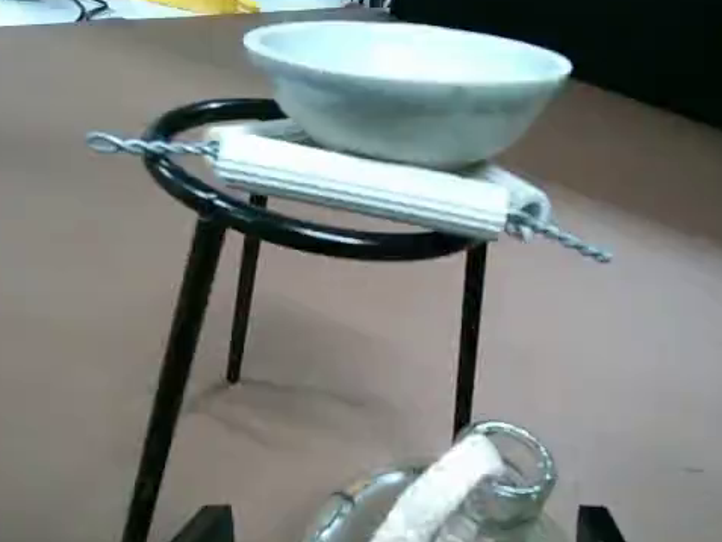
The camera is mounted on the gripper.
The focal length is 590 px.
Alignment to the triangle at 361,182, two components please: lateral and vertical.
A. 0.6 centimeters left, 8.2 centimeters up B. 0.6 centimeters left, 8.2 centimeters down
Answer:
A
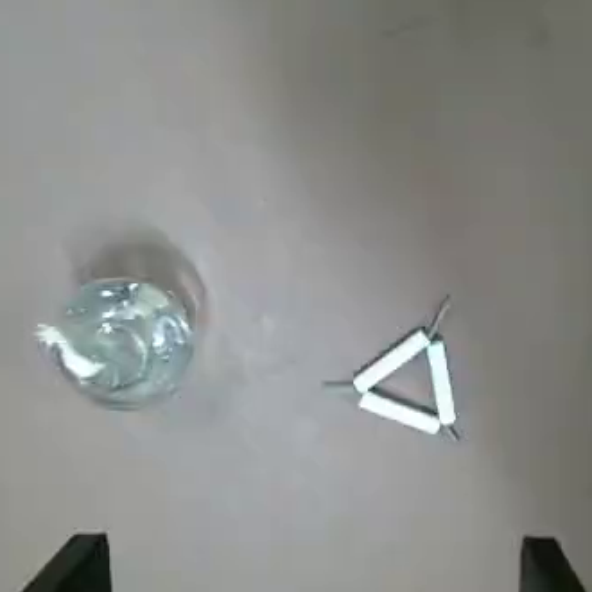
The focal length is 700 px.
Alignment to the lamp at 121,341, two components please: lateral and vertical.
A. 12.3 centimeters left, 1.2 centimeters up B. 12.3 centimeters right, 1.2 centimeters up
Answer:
A
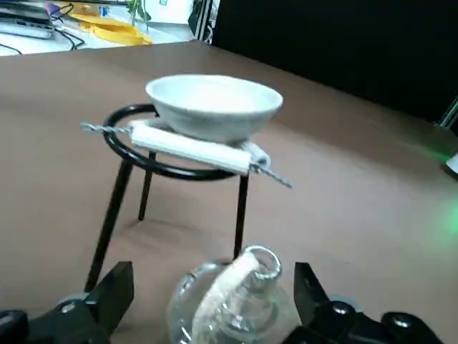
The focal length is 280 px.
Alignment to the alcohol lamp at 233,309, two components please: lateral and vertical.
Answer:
1.0 centimeters right, 0.9 centimeters down
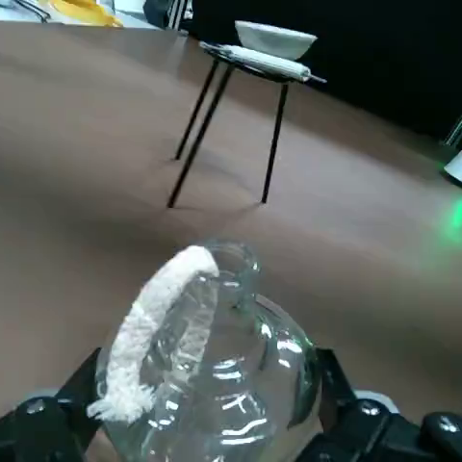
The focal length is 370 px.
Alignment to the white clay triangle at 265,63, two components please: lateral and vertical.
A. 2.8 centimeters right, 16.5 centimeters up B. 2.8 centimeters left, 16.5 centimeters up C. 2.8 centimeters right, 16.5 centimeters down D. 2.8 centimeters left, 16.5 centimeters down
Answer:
A
